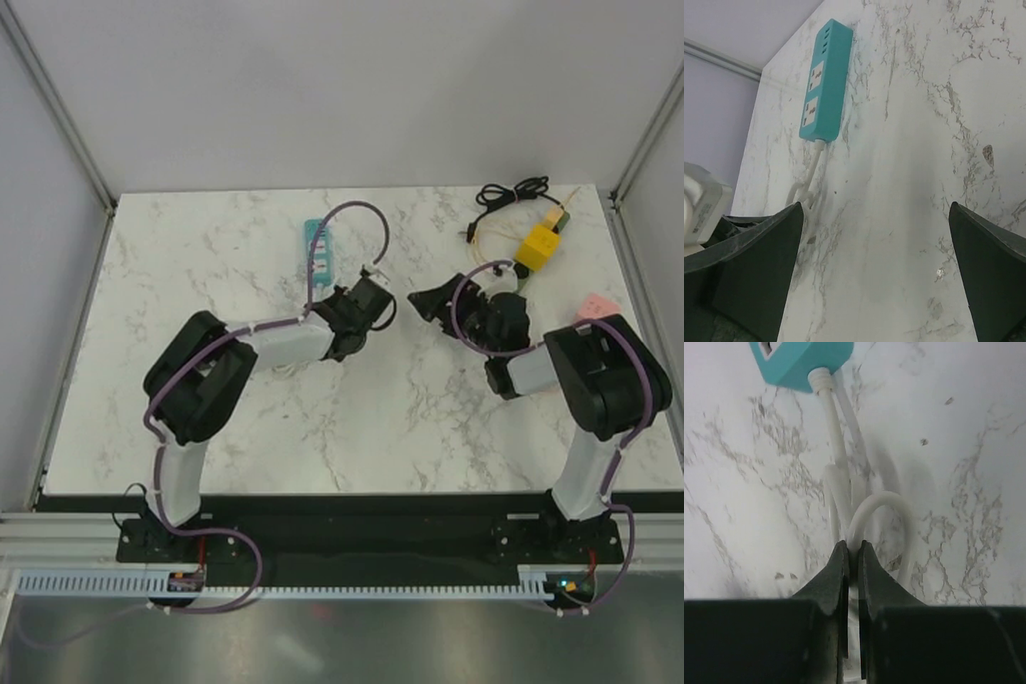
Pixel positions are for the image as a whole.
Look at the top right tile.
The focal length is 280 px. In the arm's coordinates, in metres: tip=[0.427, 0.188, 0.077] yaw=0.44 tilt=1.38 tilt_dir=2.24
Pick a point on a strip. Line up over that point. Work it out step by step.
Strip: pixel (825, 79)
Where the gripper would land: (948, 226)
Gap right in the picture ≈ -0.130 m
Gap up in the picture ≈ 0.197 m
Picture right, in the arm's axes = (cos(yaw), sin(yaw)) = (cos(0.44), sin(0.44)) = (0.905, 0.426)
Picture up, in the arm's axes = (-sin(yaw), cos(yaw)) = (-0.426, 0.905)
Move = gap right × picture right + gap up × picture up = -0.130 × (0.905, 0.426) + 0.197 × (-0.426, 0.905) = (-0.202, 0.123) m
Goal = tip + move = (0.427, 0.188) + (-0.202, 0.123) = (0.225, 0.311) m
Length of the move = √((-0.202)² + 0.123²) = 0.237 m
Lined up already (within 0.02 m)? 0.237 ≥ 0.02, so no
